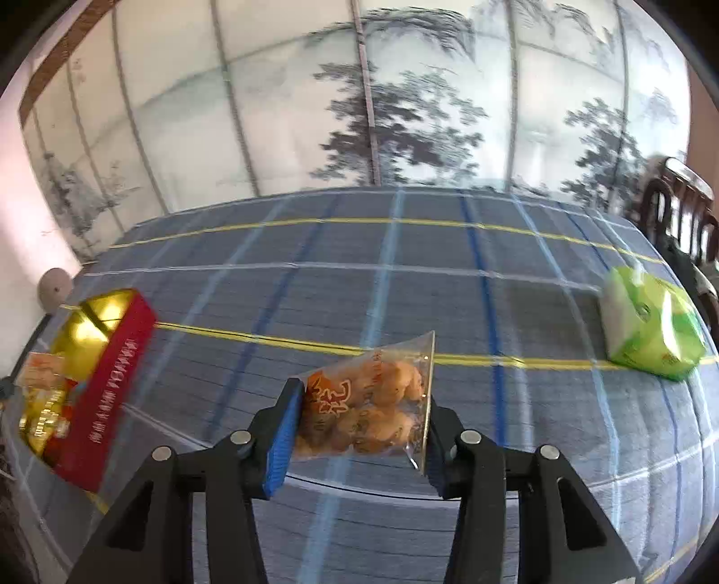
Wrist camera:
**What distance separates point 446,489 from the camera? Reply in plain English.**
Its depth is about 6.3 cm.

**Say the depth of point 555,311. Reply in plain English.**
Maybe 21.9 cm.

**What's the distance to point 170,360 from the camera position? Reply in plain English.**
Maybe 23.2 cm.

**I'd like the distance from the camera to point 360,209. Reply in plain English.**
40.1 cm or so.

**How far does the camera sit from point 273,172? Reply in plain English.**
92.8 cm from the camera.

